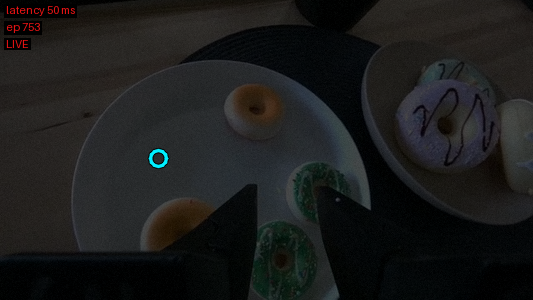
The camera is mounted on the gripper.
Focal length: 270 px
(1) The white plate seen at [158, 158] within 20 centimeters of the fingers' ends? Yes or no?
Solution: yes
